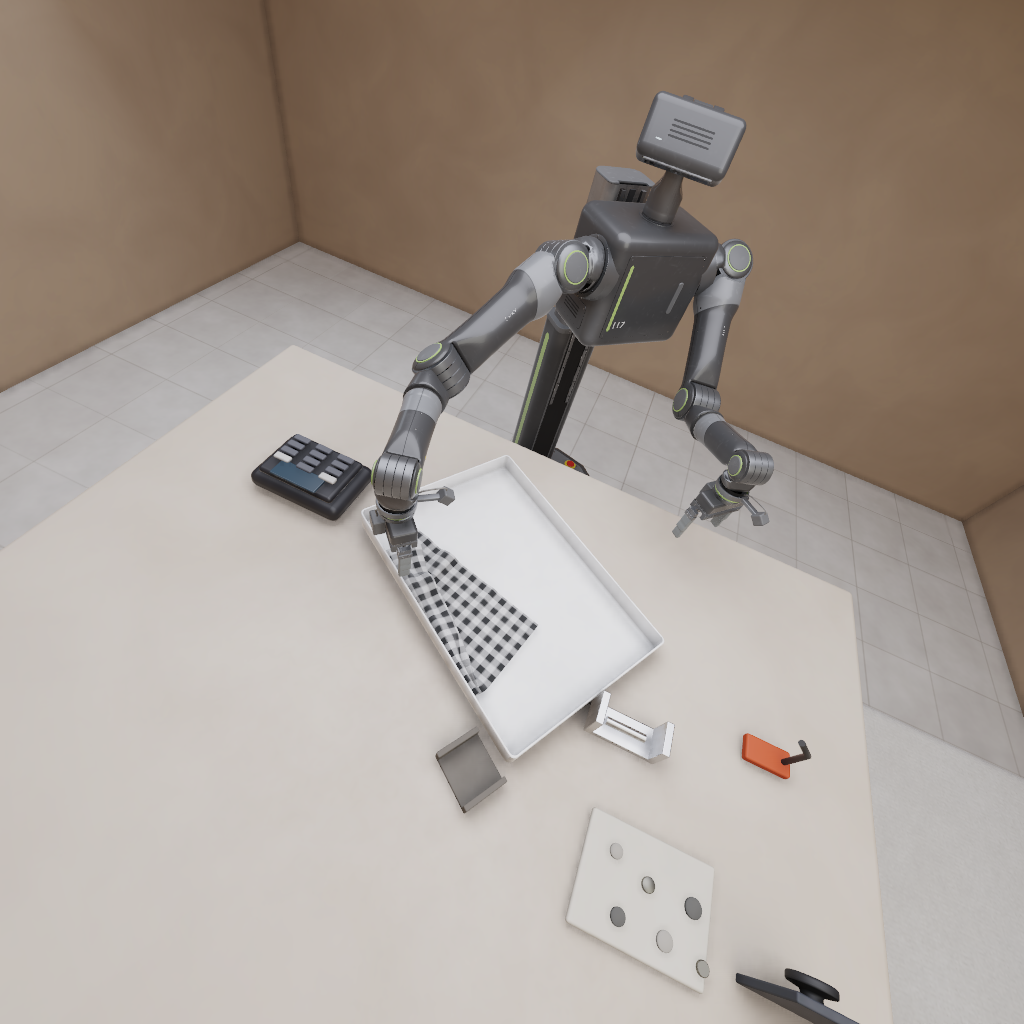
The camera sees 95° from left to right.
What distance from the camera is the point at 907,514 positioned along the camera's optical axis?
8.647 ft

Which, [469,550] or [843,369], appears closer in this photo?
[469,550]

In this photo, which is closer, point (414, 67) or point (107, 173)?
point (107, 173)

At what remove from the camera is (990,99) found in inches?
63.56

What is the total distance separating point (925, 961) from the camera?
105.7 centimetres

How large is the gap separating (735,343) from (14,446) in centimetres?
322.4

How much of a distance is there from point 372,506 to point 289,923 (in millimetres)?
690

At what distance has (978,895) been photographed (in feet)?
3.812

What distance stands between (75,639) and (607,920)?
978 millimetres

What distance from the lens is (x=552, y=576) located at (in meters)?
1.060

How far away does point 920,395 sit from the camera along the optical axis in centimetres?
232.6

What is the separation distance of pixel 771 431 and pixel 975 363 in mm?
877

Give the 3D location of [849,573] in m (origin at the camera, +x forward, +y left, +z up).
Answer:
(2.268, -1.637, -0.298)

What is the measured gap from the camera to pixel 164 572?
0.894m

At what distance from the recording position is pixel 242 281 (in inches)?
105.63

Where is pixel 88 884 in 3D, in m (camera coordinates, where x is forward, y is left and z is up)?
(0.628, 0.568, -0.500)

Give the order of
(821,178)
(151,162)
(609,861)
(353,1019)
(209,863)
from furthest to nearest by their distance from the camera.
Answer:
1. (151,162)
2. (821,178)
3. (609,861)
4. (209,863)
5. (353,1019)

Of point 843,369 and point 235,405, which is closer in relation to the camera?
point 235,405

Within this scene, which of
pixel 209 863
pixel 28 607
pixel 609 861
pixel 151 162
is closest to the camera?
pixel 209 863

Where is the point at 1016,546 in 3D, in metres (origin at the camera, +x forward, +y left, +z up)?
(2.324, -2.506, -0.171)

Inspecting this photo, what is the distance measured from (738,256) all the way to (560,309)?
0.432m

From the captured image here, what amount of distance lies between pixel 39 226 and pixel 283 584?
6.695 feet

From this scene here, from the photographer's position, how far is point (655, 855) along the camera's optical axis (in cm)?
76.9
